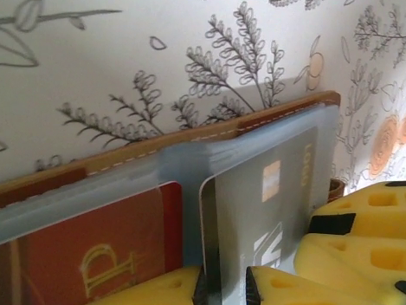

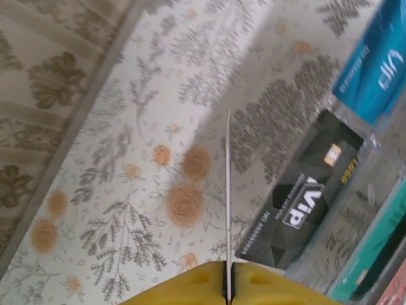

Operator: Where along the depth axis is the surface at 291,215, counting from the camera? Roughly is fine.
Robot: About 188 mm.
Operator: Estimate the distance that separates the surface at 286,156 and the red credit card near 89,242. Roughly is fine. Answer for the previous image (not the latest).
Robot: About 61 mm.
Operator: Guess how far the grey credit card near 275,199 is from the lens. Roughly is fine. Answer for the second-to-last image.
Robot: About 102 mm.
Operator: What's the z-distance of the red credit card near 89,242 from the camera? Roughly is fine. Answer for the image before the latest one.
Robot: About 67 mm.
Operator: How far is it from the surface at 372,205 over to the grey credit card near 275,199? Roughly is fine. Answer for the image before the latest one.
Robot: About 50 mm.
